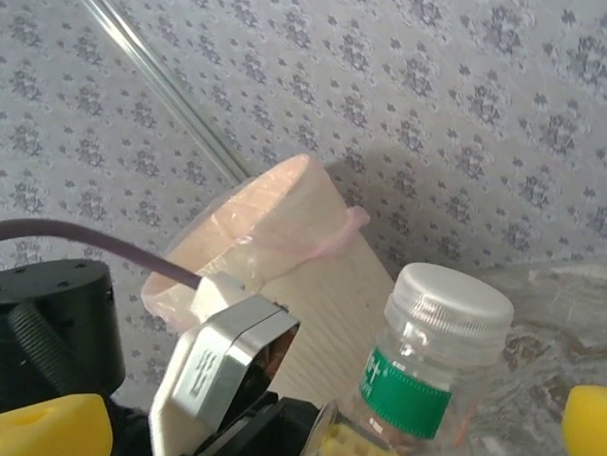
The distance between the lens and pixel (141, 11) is 30 inches.
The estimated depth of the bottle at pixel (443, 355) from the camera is 6 inches.
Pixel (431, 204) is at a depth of 26 inches.
